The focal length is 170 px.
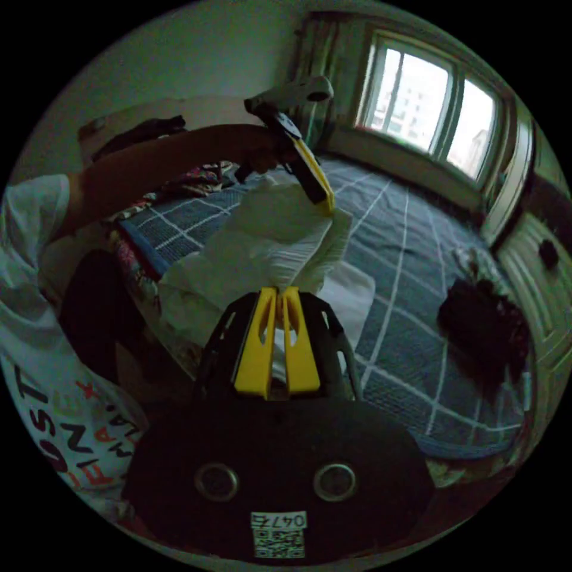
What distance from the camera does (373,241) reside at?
0.539 m

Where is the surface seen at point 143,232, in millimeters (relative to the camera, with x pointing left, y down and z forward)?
(488, -201, 424)

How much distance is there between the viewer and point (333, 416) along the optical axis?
1.76 inches

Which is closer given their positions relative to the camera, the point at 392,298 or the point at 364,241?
the point at 392,298

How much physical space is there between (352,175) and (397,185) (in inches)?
22.17

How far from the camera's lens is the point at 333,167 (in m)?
1.175

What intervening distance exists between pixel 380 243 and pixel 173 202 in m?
0.843

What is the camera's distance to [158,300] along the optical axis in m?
0.303

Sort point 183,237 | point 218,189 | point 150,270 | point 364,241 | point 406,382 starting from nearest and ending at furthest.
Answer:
point 406,382 → point 150,270 → point 183,237 → point 364,241 → point 218,189

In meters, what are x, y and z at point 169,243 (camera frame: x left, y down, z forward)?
(0.339, -0.136, 0.404)

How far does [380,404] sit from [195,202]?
84.5 centimetres

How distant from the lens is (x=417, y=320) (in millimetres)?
347

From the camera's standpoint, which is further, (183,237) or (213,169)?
(213,169)

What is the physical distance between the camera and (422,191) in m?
1.259

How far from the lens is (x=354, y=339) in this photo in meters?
0.299

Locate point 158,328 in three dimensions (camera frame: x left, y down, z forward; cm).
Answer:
(27.8, 7.9, 29.6)

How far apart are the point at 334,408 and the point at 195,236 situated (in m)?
0.522

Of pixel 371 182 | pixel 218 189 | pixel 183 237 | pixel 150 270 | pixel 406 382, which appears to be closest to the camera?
pixel 406 382

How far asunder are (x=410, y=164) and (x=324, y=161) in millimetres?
979

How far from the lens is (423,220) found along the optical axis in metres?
0.786

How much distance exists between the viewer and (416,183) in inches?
50.28

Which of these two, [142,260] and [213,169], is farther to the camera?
[213,169]

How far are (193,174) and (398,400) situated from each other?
100.8 cm
